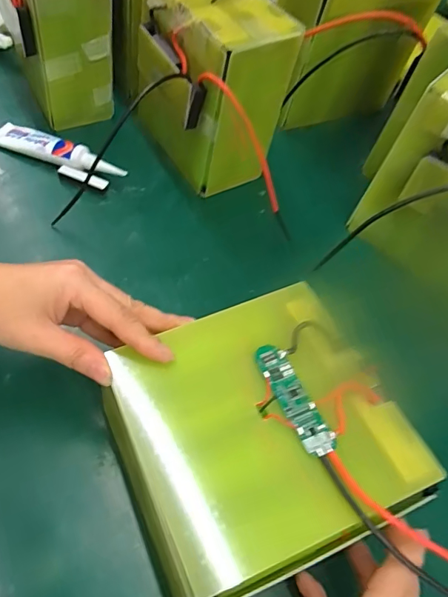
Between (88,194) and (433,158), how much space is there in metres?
0.288

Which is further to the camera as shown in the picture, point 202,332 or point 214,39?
point 214,39

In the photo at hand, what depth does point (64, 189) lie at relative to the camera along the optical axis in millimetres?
420

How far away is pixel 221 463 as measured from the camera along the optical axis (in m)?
0.247

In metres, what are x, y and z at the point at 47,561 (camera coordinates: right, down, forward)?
(-0.107, 0.158, 0.252)

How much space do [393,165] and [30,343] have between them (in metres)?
0.305

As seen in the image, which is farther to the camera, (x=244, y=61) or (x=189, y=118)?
(x=189, y=118)

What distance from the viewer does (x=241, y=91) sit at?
1.203 ft

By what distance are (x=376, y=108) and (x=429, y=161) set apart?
238 mm

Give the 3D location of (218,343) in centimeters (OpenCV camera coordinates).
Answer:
(-0.5, 2.7, 27.1)

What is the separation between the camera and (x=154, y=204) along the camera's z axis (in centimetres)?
43.5

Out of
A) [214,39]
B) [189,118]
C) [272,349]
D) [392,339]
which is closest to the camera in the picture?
[272,349]

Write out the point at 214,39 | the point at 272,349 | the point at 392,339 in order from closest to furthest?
the point at 272,349 < the point at 214,39 < the point at 392,339

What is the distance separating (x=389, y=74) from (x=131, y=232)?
0.340 metres

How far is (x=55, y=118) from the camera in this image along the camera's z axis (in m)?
0.460

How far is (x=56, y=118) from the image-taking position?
460 mm

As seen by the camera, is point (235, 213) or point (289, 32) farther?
point (235, 213)

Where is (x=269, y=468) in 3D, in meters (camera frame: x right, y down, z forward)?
(0.022, 0.091, 0.243)

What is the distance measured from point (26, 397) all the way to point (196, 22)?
0.314m

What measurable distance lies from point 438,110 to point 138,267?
0.248m

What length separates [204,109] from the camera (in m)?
0.381

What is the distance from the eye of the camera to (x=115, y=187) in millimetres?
431

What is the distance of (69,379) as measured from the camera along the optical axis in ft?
1.049
